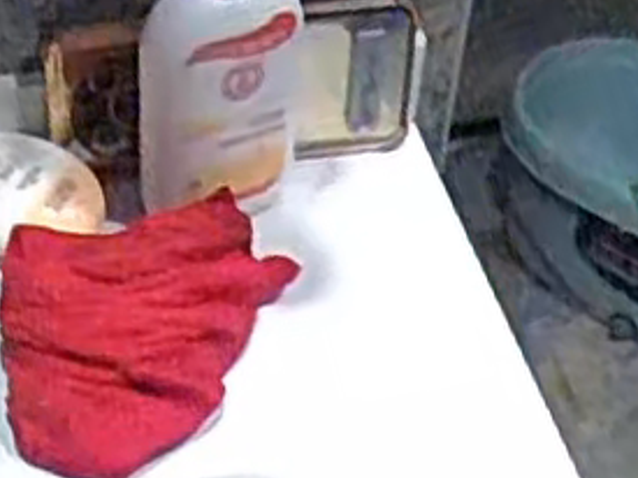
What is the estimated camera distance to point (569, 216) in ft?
5.465

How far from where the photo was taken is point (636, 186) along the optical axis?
5.570 feet

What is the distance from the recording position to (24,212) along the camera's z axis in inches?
23.44

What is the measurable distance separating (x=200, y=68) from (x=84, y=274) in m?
0.097

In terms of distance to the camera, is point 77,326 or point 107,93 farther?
point 107,93

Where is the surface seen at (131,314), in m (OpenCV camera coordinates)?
(-0.071, 0.029, 0.547)

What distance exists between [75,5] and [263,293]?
15.6 centimetres

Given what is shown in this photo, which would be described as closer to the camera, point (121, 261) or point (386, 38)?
point (121, 261)

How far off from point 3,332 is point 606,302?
120.0cm

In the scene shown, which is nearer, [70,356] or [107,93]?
[70,356]

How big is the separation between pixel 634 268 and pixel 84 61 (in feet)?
3.738

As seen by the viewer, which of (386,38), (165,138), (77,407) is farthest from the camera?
(386,38)

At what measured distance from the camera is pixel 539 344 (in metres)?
1.666

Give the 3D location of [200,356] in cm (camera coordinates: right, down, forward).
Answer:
(-4.6, 4.5, 55.8)

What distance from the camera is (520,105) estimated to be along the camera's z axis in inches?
66.43

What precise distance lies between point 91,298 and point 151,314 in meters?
0.024

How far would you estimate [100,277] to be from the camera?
0.550 meters

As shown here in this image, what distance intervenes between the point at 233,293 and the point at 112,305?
0.170ft

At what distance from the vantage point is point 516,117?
1.683 meters

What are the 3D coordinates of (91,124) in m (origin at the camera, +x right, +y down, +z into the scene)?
(-0.101, -0.051, 0.640)

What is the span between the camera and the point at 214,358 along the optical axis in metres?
0.561

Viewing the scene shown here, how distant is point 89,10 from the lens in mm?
634

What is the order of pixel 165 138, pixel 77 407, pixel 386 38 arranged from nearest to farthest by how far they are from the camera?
pixel 77 407
pixel 165 138
pixel 386 38
